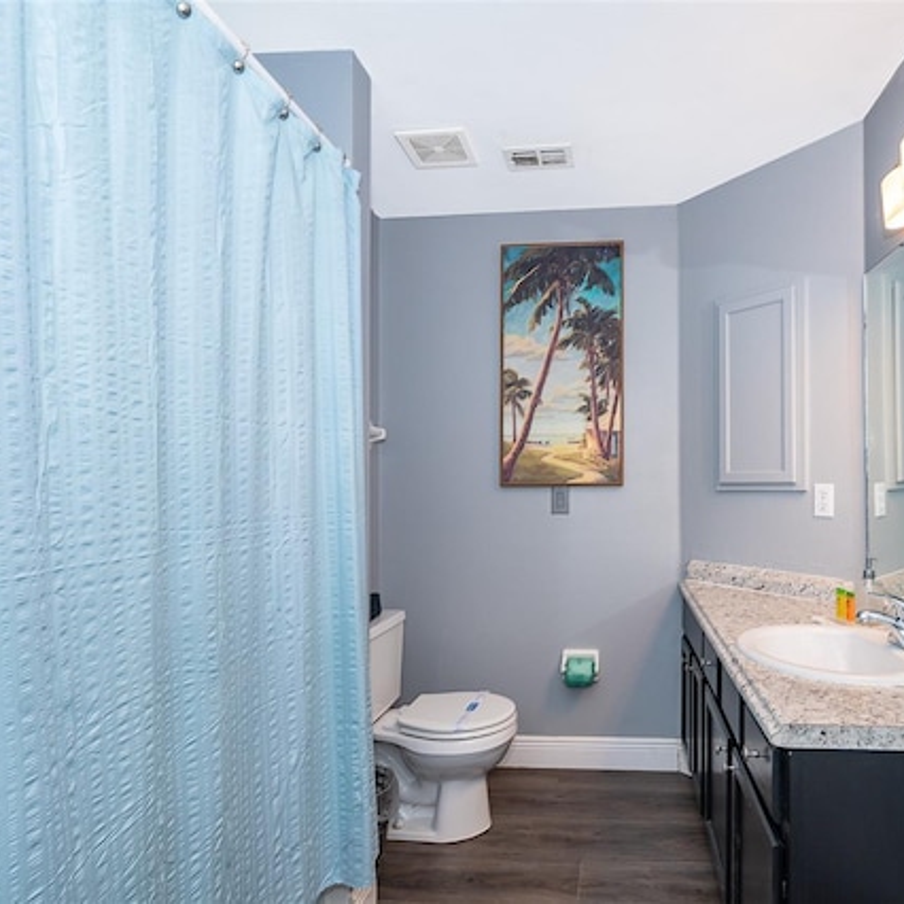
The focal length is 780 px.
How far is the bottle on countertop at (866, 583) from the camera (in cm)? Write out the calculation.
Opposite edges: (872, 557), (864, 608)
Real size ~ 16.1 cm
Apparent size = sqrt((872 - 864)**2 + (608 - 557)**2) = 52 px
Depth = focal length * real size / apparent size = 780 * 16.1 / 52 = 241.5 cm
